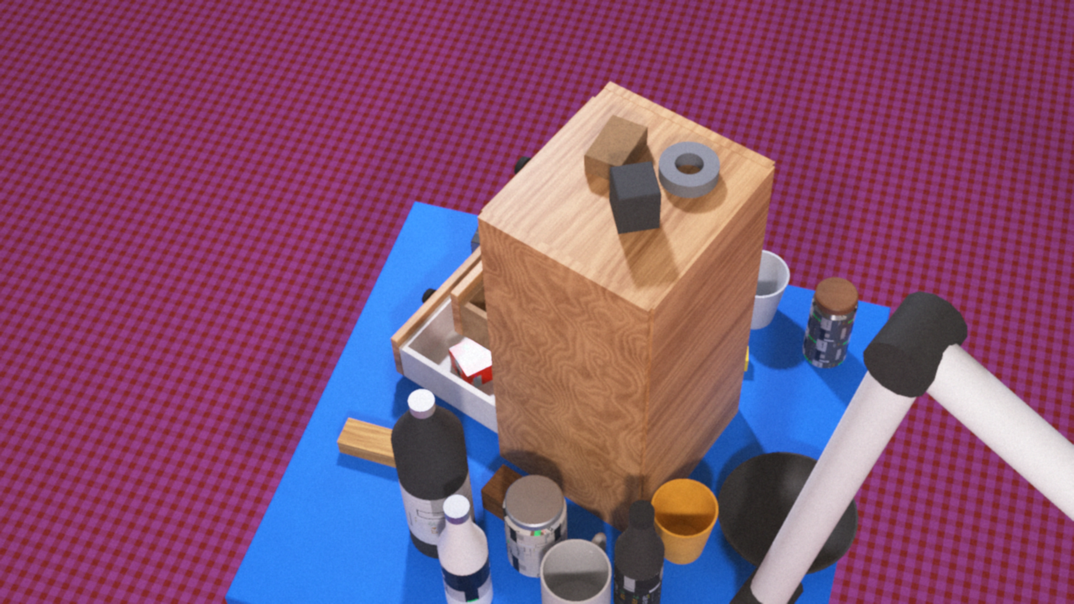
Prompt: Give me the range from the camera to the cup at (684, 518). Report lengths in metres.
Response: About 1.9 m

Prompt: Which is closer: the box at (615, 146), the mug at (576, 573)?
Response: The box

Prompt: How far is pixel (969, 262) from me, looking through this camera, in metres?
Response: About 3.2 m

Prompt: How far into the scene is the block at (634, 197), counting from the camera, in metres?
Response: About 1.5 m

Prompt: Check whether the distance from the camera to pixel (789, 70) is below 2 m. Answer yes or no.
Response: No

Prompt: How much distance separates the camera from pixel (1010, 427), in metres?
Response: About 1.1 m

Prompt: Could you estimate how far pixel (685, 474) is from the camera, in metres?
Response: About 1.9 m

Prompt: What's the depth to pixel (675, 582), in metres?
Response: About 1.9 m

